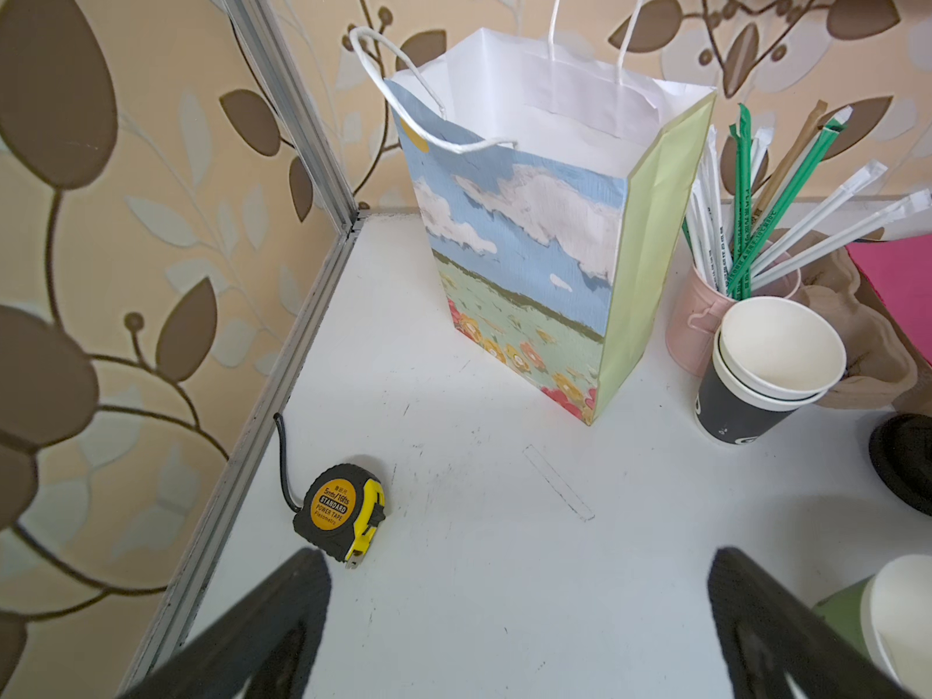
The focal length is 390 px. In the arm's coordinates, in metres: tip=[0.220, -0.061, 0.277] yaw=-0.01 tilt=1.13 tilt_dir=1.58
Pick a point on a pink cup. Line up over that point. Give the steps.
Pink cup: at (692, 327)
Going straight down, the gripper lands at: (530, 645)
Gap right in the image ≈ 0.171 m
Gap up in the image ≈ 0.242 m
Image right, in the arm's axes = (cos(yaw), sin(yaw)) = (cos(-0.01), sin(-0.01)) = (1.000, -0.010)
Image up, in the arm's axes = (-sin(yaw), cos(yaw)) = (0.010, 1.000)
Move = gap right × image right + gap up × image up = 0.171 × (1.000, -0.010) + 0.242 × (0.010, 1.000) = (0.173, 0.240) m
New position = tip + move = (0.220, -0.061) + (0.173, 0.240) = (0.393, 0.179) m
Distance to move = √(0.173² + 0.240²) = 0.296 m
Lined up to begin with (within 0.02 m)? 0.296 ≥ 0.02, so no
